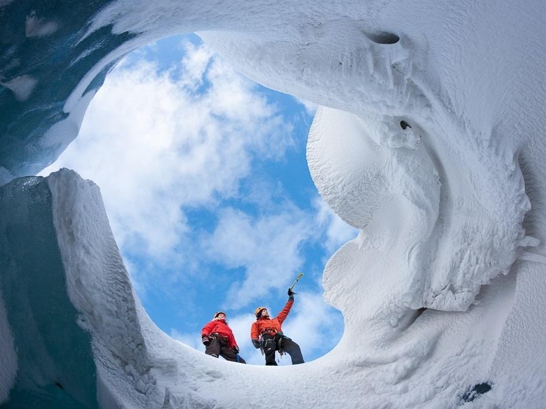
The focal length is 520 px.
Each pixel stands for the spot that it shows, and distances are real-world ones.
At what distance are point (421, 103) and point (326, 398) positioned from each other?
0.98m

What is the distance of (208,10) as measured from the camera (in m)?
1.31

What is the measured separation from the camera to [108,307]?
1.31m

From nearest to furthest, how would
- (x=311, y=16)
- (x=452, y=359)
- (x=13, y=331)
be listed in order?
1. (x=13, y=331)
2. (x=311, y=16)
3. (x=452, y=359)

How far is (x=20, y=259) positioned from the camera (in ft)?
3.90

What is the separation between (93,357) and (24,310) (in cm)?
20

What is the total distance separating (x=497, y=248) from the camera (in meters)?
1.68

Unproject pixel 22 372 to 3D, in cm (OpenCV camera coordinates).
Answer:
(-56, 38, 118)

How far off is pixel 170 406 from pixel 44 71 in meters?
0.90

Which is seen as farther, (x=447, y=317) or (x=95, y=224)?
(x=447, y=317)

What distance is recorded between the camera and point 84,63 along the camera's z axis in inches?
50.3

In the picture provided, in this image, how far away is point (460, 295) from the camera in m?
1.80

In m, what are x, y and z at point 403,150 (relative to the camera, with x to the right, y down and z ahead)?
(0.46, -0.19, 1.86)

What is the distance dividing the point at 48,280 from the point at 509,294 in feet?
4.71

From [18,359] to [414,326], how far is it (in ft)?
4.37

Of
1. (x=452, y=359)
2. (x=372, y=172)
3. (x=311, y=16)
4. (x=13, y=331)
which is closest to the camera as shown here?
(x=13, y=331)

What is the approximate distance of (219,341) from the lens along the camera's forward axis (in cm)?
356

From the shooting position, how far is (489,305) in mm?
1801

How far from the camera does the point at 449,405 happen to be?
157cm

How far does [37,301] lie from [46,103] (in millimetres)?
460

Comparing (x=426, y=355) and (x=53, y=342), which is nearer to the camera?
(x=53, y=342)

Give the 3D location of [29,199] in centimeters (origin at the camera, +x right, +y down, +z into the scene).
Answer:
(-56, -1, 122)

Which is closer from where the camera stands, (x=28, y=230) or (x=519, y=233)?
(x=28, y=230)
